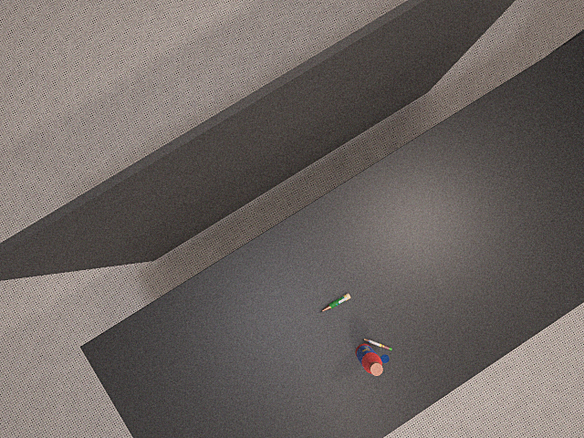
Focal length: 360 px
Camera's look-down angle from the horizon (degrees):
86
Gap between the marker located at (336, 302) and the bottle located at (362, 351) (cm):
12.7
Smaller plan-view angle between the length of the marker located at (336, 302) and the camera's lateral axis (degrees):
29
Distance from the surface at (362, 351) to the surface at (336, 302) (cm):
14.4
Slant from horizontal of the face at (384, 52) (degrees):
90
